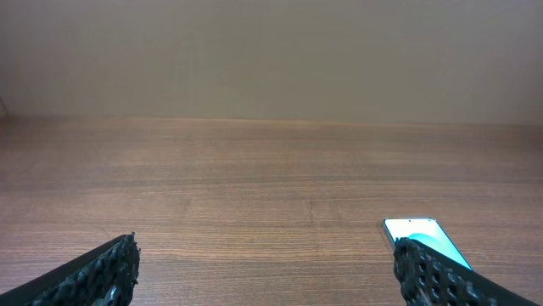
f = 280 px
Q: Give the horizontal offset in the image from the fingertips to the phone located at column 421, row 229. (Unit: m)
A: right: 0.183
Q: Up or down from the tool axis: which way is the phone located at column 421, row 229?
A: down
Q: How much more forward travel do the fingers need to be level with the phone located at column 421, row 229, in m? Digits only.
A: 0.190
